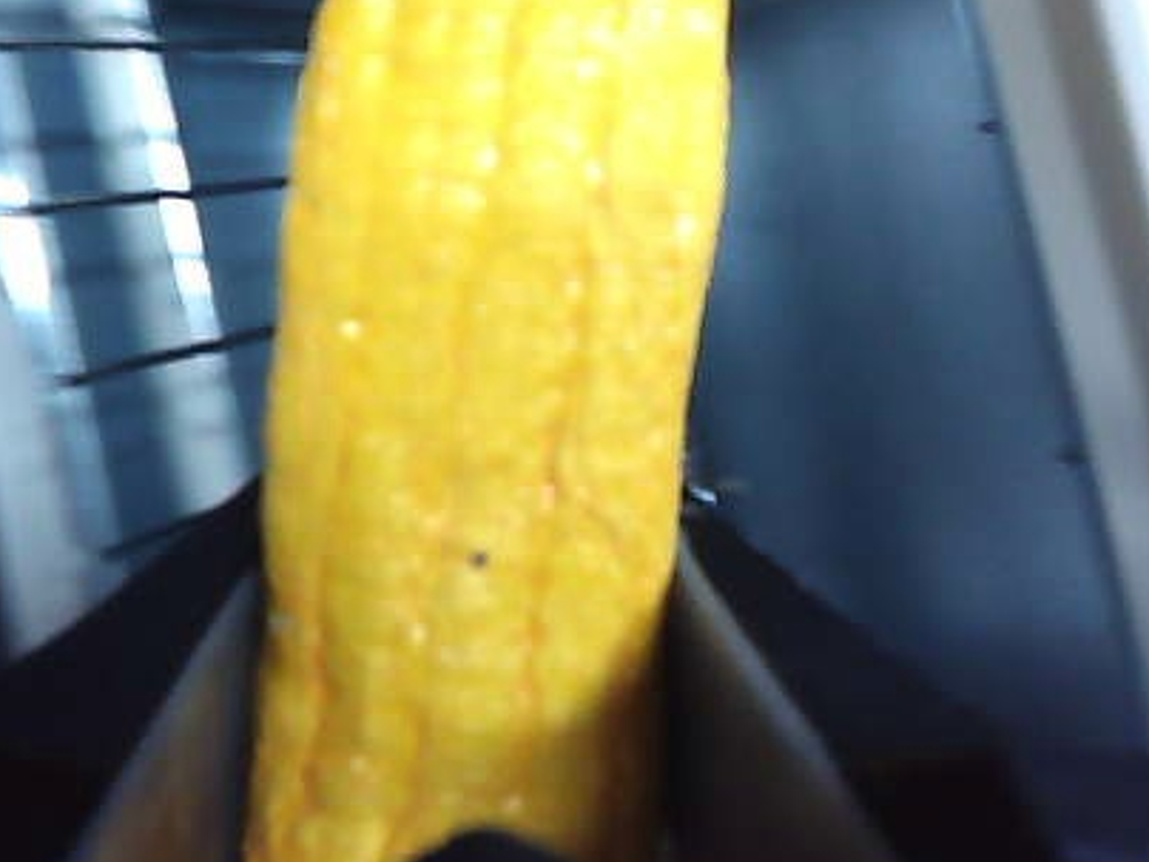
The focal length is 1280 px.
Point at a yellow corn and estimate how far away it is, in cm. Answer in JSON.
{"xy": [507, 172], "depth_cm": 9.5}
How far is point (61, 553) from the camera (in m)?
0.237
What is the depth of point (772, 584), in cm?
10.5
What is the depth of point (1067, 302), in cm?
14.7
